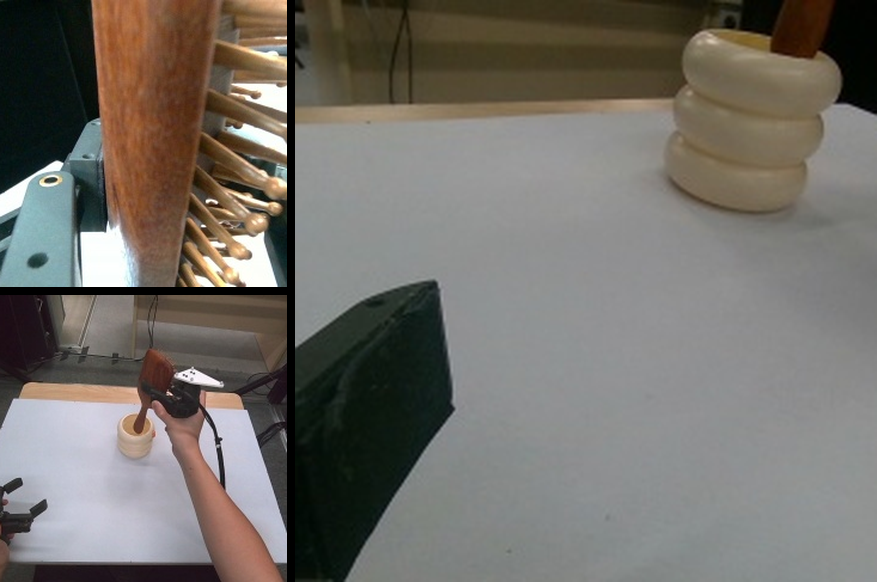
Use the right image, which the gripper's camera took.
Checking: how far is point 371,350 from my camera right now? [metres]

0.074 m

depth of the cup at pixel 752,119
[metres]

0.311 m

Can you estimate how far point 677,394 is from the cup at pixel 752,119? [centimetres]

19.1 cm

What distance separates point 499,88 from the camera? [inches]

62.2 in

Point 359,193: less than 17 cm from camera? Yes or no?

no

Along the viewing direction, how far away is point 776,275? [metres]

0.287 m

